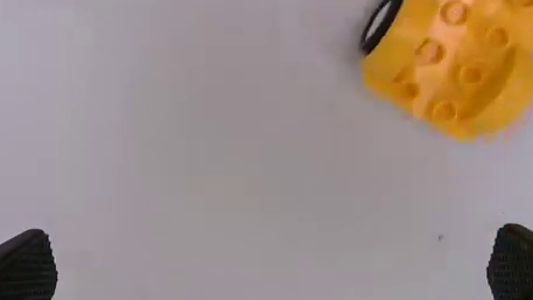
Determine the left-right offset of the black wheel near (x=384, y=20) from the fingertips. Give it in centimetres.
Right: 3.9 centimetres
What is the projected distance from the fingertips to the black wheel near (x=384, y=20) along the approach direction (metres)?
Around 0.083 metres
